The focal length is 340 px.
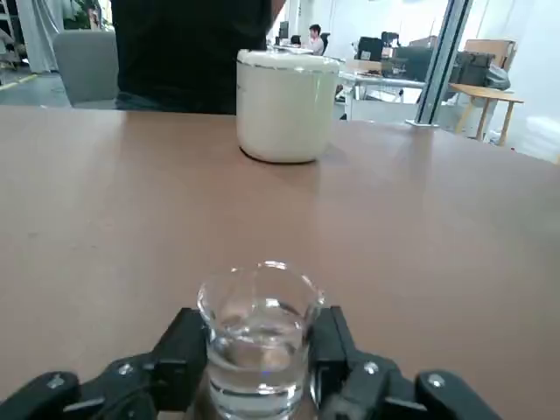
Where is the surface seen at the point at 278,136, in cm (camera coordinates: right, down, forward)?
(-0.5, -10.3, 45.0)

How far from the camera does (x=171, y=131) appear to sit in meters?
0.565

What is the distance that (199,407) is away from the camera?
0.505ft

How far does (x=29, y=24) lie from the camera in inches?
218.28

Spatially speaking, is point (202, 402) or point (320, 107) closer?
point (202, 402)

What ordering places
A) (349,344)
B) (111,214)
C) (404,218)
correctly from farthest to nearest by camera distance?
(404,218) → (111,214) → (349,344)

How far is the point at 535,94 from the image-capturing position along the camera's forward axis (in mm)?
3322

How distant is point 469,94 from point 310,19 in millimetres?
3869

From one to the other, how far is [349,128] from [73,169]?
535 millimetres

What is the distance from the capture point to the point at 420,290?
24.8 cm

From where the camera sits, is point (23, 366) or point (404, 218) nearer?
point (23, 366)

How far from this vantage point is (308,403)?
15.9cm

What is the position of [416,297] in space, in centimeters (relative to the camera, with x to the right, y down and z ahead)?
(9.6, 6.0, 24.2)

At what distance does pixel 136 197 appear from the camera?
1.115 feet

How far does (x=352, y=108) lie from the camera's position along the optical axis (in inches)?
111.54

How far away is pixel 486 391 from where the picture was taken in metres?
0.177

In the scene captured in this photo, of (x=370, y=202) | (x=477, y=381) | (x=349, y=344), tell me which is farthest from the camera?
(x=370, y=202)

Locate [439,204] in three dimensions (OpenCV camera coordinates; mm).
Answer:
(187, -11, 401)

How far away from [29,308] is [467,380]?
0.252 meters

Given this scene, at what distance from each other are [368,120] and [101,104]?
83.74 inches

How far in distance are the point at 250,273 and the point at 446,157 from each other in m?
0.551

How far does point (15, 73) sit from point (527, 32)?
7.370 m

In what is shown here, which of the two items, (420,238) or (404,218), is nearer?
(420,238)
